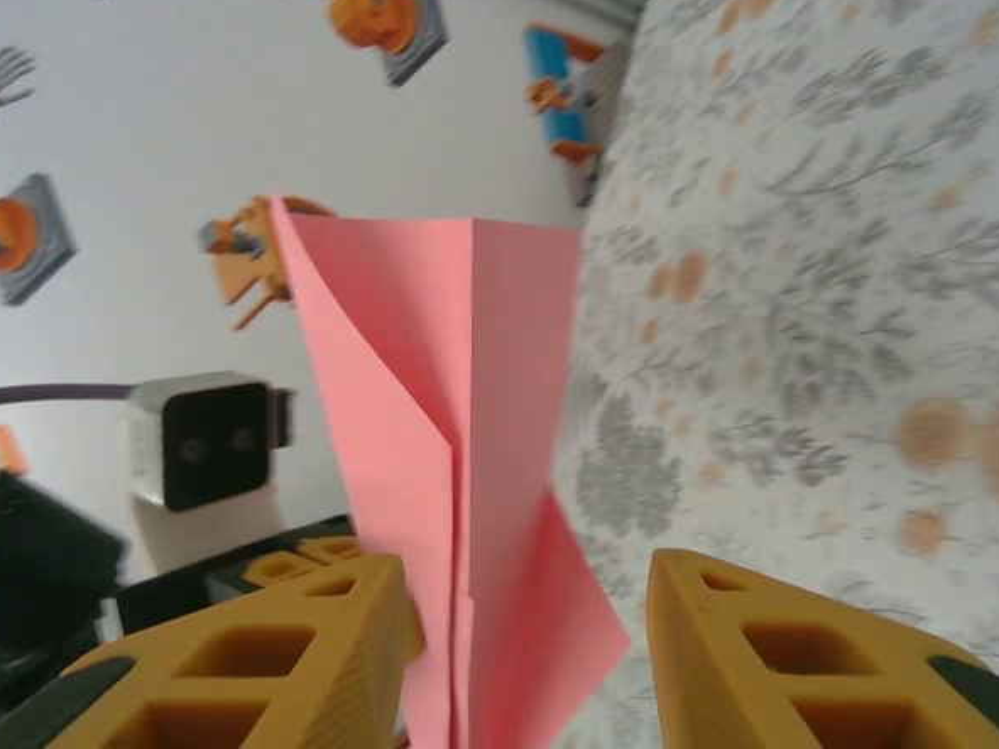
Query: is the gripper right of the floral cloth seen at x=817, y=389
Result: no
Query: is the gripper right of the paper seen at x=408, y=318
Result: yes
Query: Where along the depth axis is the floral cloth seen at x=817, y=389, counting from the camera? In cm, please. Just the number.
Result: 32.1
Query: distance camera the paper seen at x=408, y=318
In cm, please. Just the number.
Result: 16.9
